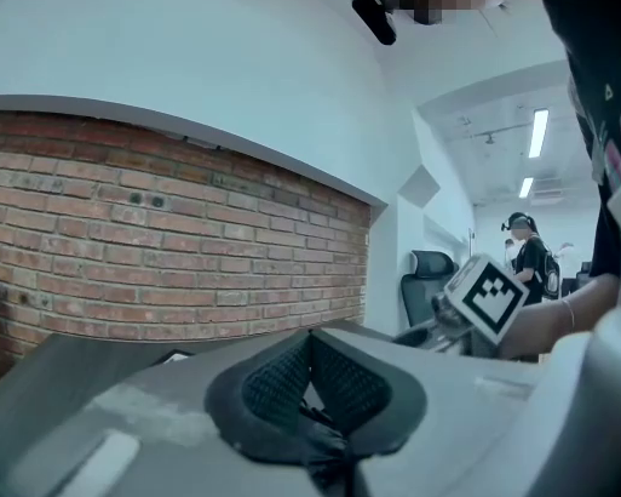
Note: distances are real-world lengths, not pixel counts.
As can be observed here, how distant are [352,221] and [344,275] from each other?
0.30 m

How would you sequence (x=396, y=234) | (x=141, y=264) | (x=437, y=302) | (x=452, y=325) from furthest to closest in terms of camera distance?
(x=396, y=234) > (x=141, y=264) > (x=437, y=302) > (x=452, y=325)

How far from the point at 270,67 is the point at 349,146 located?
1.578 ft

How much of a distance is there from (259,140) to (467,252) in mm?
3317

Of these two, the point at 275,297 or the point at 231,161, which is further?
the point at 275,297

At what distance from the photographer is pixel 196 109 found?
0.38m

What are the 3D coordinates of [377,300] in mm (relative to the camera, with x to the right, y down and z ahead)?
(386, 302, 1025)

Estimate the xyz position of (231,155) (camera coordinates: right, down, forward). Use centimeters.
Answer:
(-28.7, -33.7, 58.4)

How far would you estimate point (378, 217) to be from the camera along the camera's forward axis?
1056mm

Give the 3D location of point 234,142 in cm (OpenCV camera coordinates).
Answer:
(-24.2, -33.6, 49.7)

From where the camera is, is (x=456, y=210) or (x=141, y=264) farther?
(x=456, y=210)

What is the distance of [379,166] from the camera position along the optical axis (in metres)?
0.93

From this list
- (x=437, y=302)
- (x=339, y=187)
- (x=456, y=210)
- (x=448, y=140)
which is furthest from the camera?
(x=456, y=210)

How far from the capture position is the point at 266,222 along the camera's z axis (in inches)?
26.87

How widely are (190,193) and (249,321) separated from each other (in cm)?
49.8

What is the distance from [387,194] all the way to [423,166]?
9.88 inches

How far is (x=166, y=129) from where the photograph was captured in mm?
396

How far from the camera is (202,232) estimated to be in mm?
538

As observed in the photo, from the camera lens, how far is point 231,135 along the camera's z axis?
1.511 ft

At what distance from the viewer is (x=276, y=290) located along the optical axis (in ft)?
2.33

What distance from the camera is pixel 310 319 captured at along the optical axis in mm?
818

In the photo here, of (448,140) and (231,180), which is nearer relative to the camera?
(231,180)

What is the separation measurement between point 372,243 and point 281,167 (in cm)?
68.6
